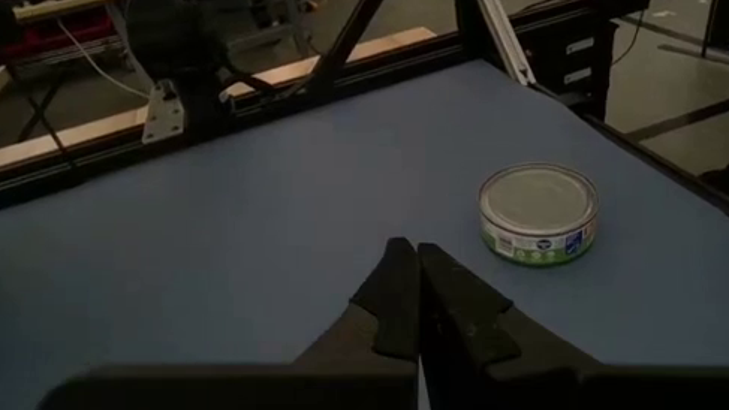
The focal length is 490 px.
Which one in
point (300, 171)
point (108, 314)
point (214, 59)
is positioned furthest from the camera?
point (214, 59)

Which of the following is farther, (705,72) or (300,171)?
(705,72)

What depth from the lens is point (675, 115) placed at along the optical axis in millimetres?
1988

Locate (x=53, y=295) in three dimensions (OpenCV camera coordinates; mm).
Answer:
(-267, 78, 426)

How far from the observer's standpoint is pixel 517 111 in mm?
516

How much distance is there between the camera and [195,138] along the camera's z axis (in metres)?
0.600

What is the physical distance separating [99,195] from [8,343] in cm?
19.9

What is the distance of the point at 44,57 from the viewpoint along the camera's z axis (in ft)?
10.649

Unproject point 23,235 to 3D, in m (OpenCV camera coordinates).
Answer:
(-0.353, 0.031, 0.511)

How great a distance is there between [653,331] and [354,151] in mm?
323

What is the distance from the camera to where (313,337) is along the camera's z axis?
0.336m

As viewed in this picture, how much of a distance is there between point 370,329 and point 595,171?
403mm

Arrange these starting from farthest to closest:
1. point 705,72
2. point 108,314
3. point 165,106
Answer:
point 705,72, point 165,106, point 108,314

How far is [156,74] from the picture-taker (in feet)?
1.839

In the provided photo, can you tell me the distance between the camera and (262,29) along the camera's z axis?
3.530 meters

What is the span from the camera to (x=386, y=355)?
6.1 centimetres

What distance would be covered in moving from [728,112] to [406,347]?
7.994 feet

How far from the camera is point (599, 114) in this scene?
2.407 feet

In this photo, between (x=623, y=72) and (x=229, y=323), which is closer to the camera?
(x=229, y=323)

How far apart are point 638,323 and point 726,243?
101 mm

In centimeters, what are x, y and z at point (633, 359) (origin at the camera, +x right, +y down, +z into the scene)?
(15.5, 8.9, 27.6)

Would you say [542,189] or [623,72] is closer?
[542,189]

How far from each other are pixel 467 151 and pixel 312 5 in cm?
361.4
